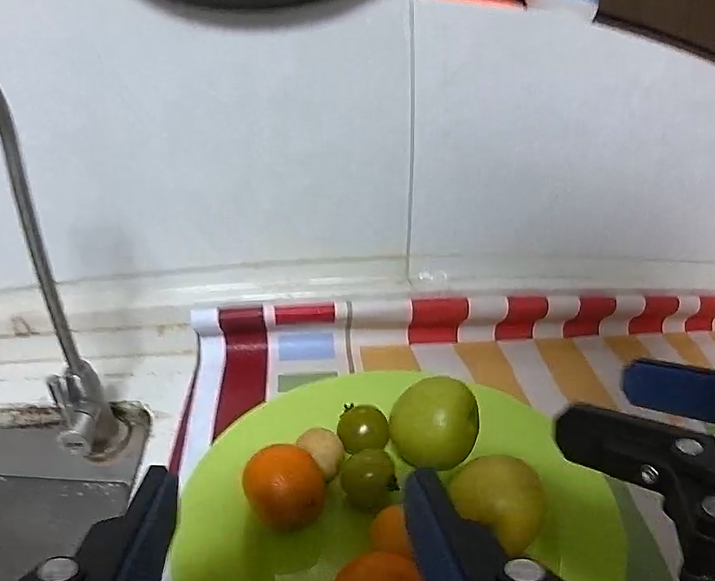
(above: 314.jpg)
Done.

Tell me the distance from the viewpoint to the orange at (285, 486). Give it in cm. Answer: The photo places the orange at (285, 486) at a depth of 20.1 centimetres.
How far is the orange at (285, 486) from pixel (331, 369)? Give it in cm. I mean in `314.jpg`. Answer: Between the orange at (285, 486) and pixel (331, 369), the distance is 14.4 centimetres.
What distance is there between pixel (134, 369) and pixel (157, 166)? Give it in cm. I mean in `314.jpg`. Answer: Pixel (134, 369) and pixel (157, 166) are 15.1 centimetres apart.
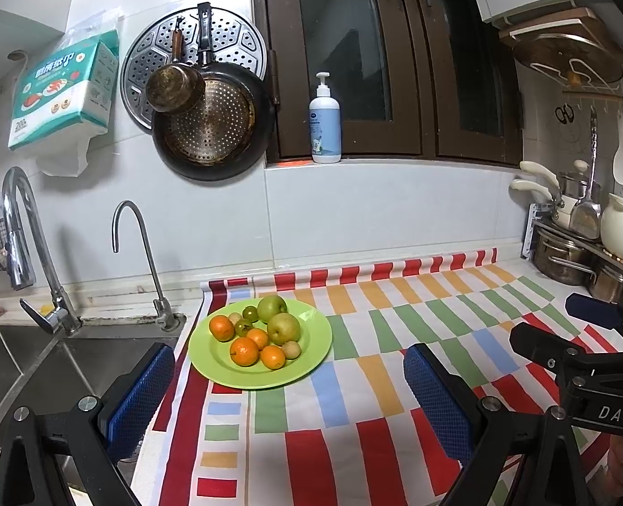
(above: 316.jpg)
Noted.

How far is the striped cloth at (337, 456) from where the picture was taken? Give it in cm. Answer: Looking through the camera, the striped cloth at (337, 456) is about 22.9 centimetres away.
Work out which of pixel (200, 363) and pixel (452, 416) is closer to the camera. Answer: Of pixel (200, 363) and pixel (452, 416), nearest the camera position is pixel (452, 416).
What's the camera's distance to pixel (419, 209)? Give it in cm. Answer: The estimated depth of pixel (419, 209) from the camera is 58.4 centimetres.
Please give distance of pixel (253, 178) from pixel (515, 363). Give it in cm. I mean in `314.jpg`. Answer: Pixel (253, 178) and pixel (515, 363) are 22.7 centimetres apart.
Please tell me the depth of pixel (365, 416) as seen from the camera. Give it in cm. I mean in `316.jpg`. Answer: Pixel (365, 416) appears at a camera distance of 27.7 centimetres.
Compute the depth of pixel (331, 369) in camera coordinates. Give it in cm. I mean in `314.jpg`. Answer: The depth of pixel (331, 369) is 34.2 centimetres.
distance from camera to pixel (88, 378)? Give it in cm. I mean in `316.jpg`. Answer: The depth of pixel (88, 378) is 33.0 centimetres.
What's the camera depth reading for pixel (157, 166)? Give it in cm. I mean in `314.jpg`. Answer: The estimated depth of pixel (157, 166) from the camera is 30.3 centimetres.
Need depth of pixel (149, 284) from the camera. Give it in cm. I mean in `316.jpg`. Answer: The photo places pixel (149, 284) at a depth of 53.4 centimetres.
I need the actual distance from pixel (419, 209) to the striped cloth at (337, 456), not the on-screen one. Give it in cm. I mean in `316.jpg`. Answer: Measured in 3D, the distance from pixel (419, 209) to the striped cloth at (337, 456) is 51.3 centimetres.
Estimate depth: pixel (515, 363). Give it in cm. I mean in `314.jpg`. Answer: Pixel (515, 363) appears at a camera distance of 35.0 centimetres.
